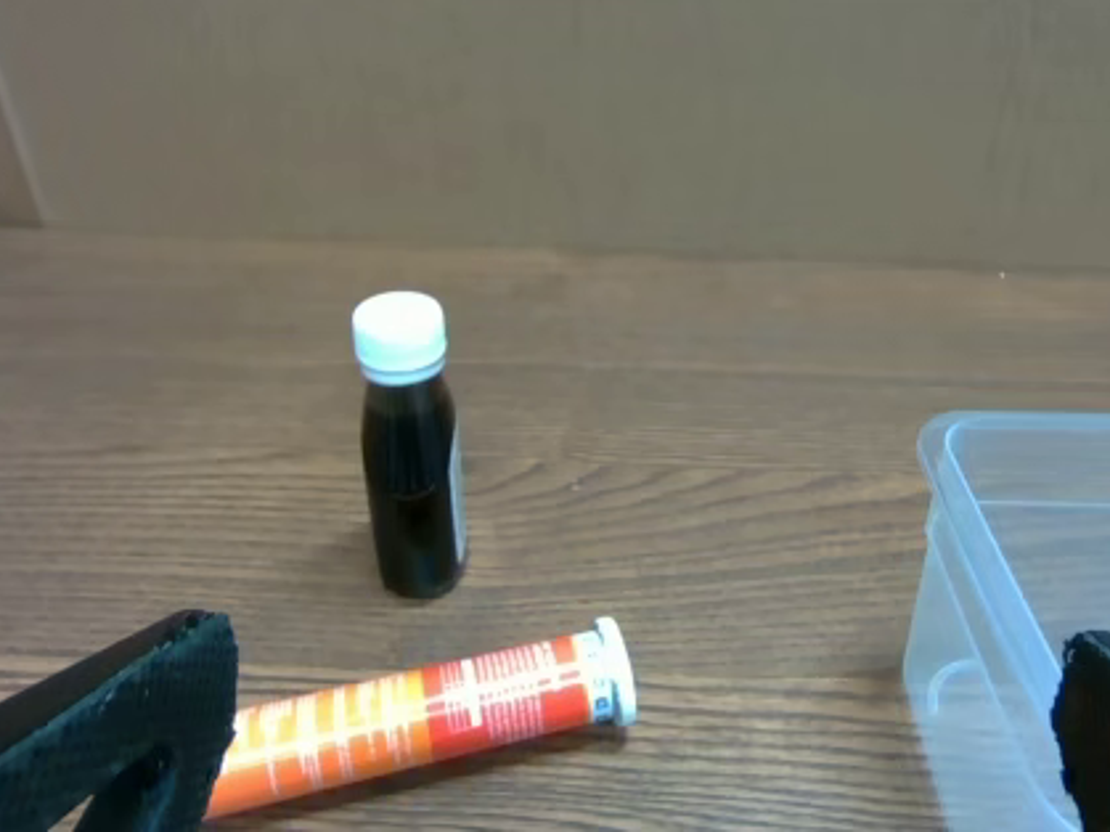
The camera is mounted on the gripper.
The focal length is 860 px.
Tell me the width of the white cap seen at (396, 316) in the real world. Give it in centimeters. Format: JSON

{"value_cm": 2.9}

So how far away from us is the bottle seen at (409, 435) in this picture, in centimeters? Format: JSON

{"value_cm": 29.1}

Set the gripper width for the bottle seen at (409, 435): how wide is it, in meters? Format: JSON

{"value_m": 0.031}

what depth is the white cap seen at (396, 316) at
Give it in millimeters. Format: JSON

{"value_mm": 285}

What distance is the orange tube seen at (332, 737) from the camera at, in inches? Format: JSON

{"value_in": 9.7}

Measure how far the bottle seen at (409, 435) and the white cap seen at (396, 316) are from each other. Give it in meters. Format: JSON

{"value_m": 0.041}

